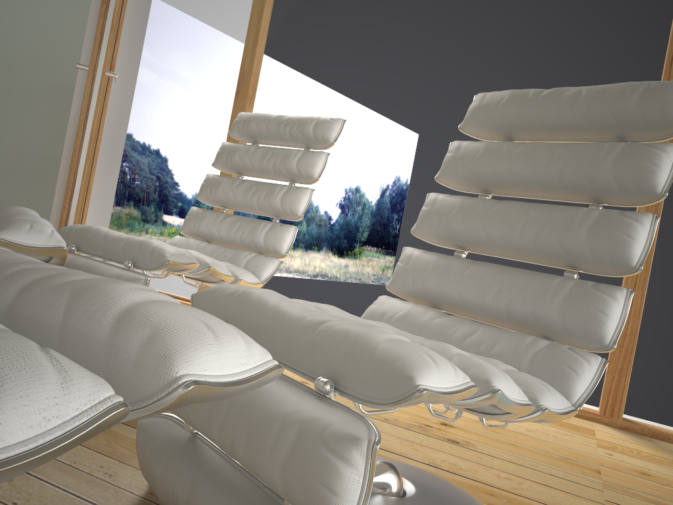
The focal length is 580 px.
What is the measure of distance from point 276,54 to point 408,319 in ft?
6.50

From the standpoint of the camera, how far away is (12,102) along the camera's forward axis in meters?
3.34

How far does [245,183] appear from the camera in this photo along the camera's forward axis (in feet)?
7.58

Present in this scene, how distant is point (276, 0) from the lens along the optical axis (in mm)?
2900

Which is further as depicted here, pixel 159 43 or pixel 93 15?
pixel 159 43

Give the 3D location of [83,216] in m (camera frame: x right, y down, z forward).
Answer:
(-1.44, -0.11, 3.31)

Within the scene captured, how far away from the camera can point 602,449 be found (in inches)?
73.2

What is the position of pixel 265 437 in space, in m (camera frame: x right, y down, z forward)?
(-0.09, 0.25, 0.71)

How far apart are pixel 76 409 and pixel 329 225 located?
7.81ft

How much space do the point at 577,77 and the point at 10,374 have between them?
2434 millimetres

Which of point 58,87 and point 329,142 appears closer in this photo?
point 329,142

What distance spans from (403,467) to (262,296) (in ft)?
1.75

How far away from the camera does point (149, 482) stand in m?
0.98

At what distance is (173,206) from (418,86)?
56.8 feet

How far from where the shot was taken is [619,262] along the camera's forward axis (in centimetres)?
110

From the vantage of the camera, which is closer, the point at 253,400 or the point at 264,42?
the point at 253,400

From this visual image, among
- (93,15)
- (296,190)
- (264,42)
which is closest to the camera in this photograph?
(296,190)

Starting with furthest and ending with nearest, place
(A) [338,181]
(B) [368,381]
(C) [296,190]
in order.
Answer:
(A) [338,181] > (C) [296,190] > (B) [368,381]

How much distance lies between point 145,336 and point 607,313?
2.95 feet

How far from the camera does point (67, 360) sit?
13.9 inches

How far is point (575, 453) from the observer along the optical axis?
5.79ft

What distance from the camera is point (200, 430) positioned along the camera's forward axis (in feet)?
2.78

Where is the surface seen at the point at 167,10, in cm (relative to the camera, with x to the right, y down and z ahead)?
(-512, -681, 1770)
